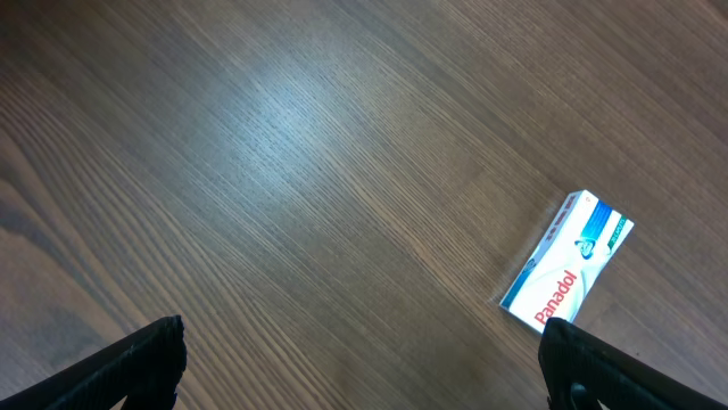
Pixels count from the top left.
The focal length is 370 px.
Question: What's the camera depth reading for the spot at pixel (580,191)? [inches] Just the number.
Answer: 12.2

Question: How far away does the spot at pixel (438,106) sit from the point where this was shot? [inches] Just the number.
Answer: 13.1

Question: Compute the depth of the spot at pixel (110,152) in camera coordinates. [inches] Just the number.
Answer: 12.4

Question: Tell me the distance from the camera to the spot at pixel (99,235). [inches] Just the number.
Answer: 12.1

